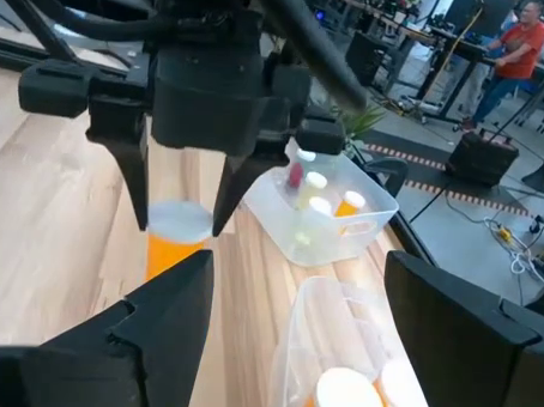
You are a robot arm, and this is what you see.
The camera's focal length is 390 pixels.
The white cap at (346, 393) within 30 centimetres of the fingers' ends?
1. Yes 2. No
1
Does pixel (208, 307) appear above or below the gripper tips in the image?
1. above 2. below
2
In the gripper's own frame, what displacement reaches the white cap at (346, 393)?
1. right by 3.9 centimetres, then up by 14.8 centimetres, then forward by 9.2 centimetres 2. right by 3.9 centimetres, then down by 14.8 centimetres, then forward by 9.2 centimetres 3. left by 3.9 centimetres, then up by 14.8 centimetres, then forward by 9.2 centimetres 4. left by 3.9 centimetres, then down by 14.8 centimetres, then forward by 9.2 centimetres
2
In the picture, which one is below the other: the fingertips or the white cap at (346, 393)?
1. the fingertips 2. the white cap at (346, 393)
2
